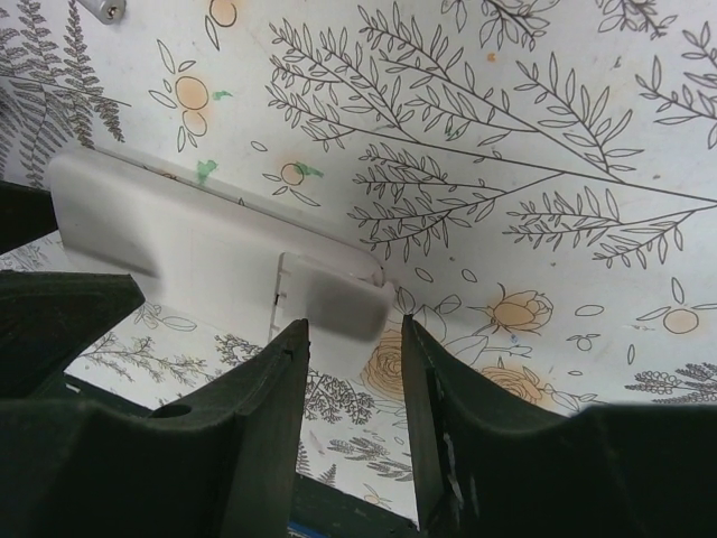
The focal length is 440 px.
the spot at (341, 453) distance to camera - 0.226m.
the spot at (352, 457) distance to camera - 0.226m.
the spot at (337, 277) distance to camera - 0.144m.
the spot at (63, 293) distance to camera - 0.136m.
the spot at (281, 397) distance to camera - 0.097m.
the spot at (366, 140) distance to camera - 0.136m.
